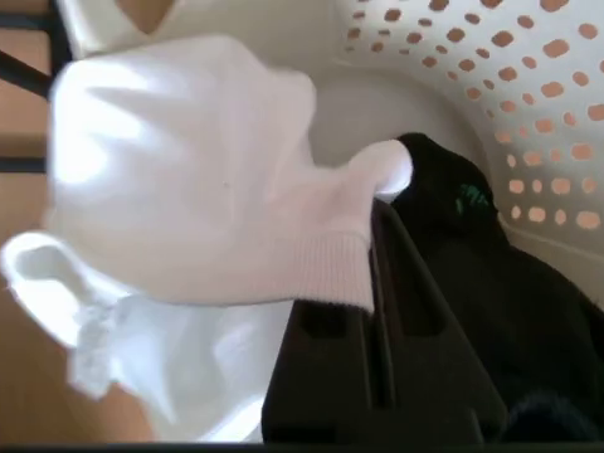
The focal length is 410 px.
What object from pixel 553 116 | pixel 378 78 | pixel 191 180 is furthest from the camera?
pixel 378 78

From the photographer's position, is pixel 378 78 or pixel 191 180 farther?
pixel 378 78

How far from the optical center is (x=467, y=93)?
0.460 m

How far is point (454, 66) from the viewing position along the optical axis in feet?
1.415

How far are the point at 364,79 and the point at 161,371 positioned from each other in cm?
41.4

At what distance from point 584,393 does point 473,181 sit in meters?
0.338

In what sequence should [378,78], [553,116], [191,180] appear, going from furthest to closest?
[378,78] > [553,116] > [191,180]

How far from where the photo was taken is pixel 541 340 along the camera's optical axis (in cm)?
23.5

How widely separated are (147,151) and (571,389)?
0.777 feet

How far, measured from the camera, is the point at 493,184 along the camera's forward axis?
1.667ft

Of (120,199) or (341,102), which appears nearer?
(120,199)

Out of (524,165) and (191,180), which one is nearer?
(191,180)

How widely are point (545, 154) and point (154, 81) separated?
1.312ft

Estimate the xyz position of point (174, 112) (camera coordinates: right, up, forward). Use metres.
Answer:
(-0.054, 0.048, 0.177)

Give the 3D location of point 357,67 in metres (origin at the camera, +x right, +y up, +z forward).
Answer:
(0.066, 0.187, 0.479)

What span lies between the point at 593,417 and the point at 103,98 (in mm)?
273

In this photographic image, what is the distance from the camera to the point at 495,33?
35.7 cm

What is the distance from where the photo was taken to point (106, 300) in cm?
19.7

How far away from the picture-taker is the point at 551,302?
0.263 m

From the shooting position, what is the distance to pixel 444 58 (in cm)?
42.7

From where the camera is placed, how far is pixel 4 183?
52.2cm

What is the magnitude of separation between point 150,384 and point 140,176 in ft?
0.328

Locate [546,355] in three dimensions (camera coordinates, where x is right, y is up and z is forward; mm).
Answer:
(140, -74, 225)
